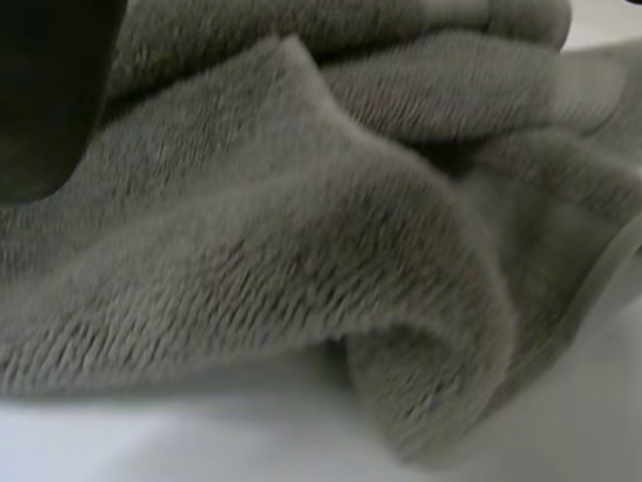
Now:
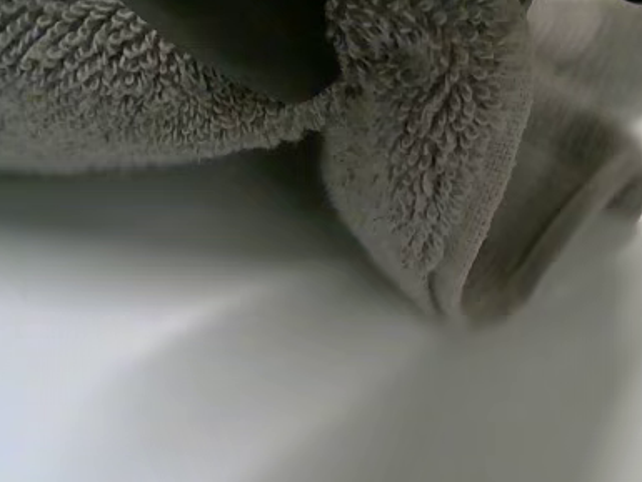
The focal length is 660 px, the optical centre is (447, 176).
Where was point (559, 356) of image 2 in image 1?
[621, 389]
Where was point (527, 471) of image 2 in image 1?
out of view
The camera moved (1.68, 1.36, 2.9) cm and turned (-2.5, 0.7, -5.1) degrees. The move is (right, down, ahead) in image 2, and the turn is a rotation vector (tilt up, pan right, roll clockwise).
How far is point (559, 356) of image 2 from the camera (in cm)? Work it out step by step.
In image 1: (621, 389)
Lens distortion: small
Corrected for the turn = (621, 389) rotated by (2.5, -0.7, 5.1) degrees = (592, 371)
Shift in x = 592 − 559 = 33 px
Pixels from centre = 592 − 447 = 145 px
Depth = (focal length × move right − pixels from centre × move ahead) / shift = (660 × 1.68 − 145 × 2.9) / 33 = (1108.8 − 420.5) / 33 = 688.3 / 33 = 20.9 cm
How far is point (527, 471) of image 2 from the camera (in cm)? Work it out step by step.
In image 1: out of view, so can't triangulate
Depth by eye ≈ 16.9 cm
